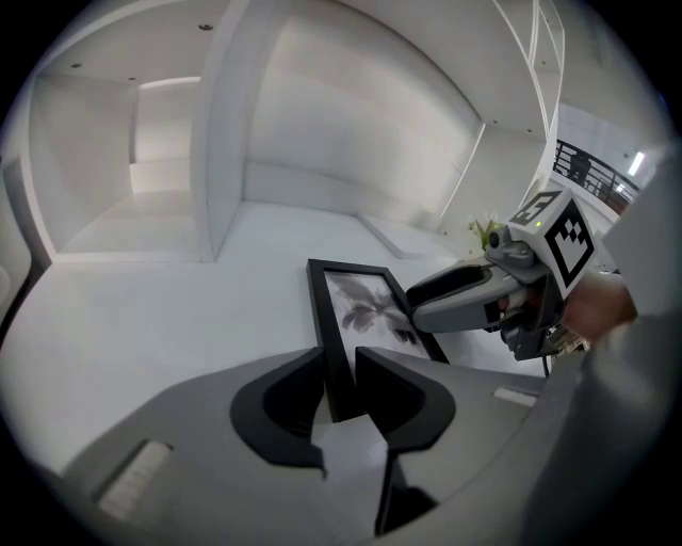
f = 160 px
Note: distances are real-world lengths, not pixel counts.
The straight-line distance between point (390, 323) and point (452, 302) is 6.0 cm.
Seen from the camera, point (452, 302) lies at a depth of 11.9 cm.
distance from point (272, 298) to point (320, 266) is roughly 6.3 cm
